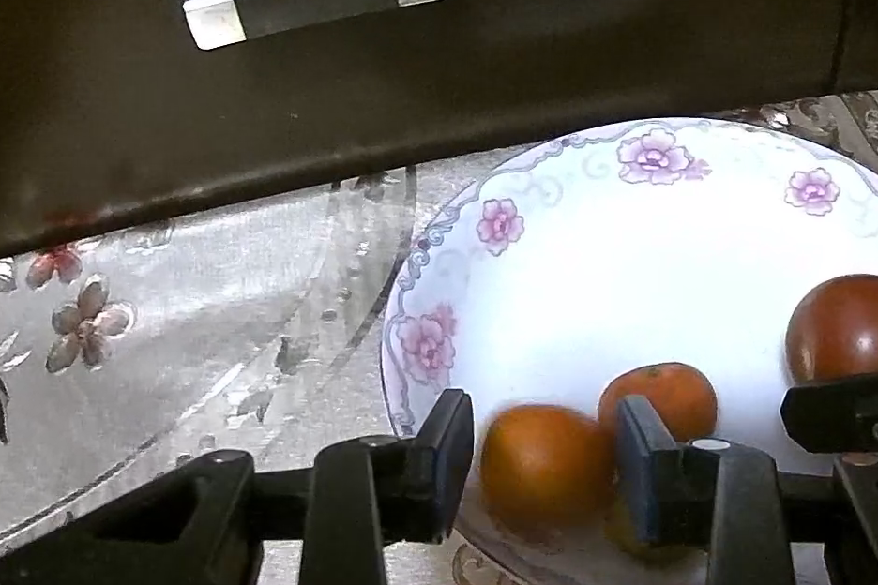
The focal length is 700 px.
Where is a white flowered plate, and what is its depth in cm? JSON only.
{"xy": [610, 249], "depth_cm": 24.0}
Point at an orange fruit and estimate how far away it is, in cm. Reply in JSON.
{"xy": [547, 461], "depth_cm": 14.8}
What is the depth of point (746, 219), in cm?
24.2
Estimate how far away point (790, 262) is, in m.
0.232
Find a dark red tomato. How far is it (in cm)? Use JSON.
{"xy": [855, 325], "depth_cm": 15.7}
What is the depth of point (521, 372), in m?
0.207
